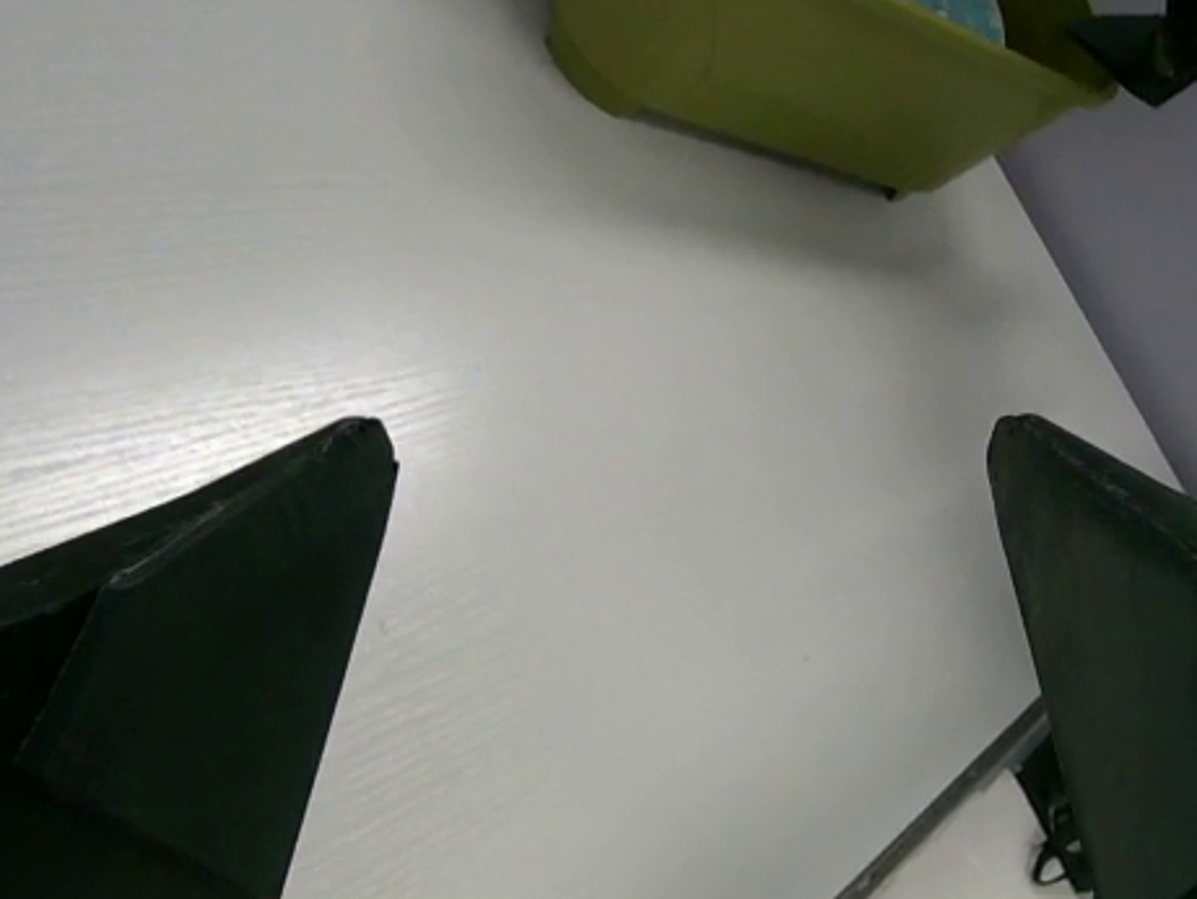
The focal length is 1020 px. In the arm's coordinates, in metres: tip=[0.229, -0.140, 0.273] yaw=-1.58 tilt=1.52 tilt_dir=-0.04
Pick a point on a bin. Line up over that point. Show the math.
Bin: pixel (746, 37)
Spot straight below the gripper: (207, 764)
Offset right in the picture ≈ 0.144 m
Offset up in the picture ≈ 0.362 m
Picture right, in the arm's axes = (cos(yaw), sin(yaw)) = (cos(-1.58), sin(-1.58)) = (-0.009, -1.000)
Picture up, in the arm's axes = (-sin(yaw), cos(yaw)) = (1.000, -0.009)
Move = offset right × picture right + offset up × picture up = 0.144 × (-0.009, -1.000) + 0.362 × (1.000, -0.009) = (0.361, -0.147) m
New position = tip + move = (0.229, -0.140) + (0.361, -0.147) = (0.590, -0.287) m
Length of the move = √(0.361² + (-0.147)²) = 0.390 m
Lined up before the move (within 0.02 m)? 0.390 ≥ 0.02, so no
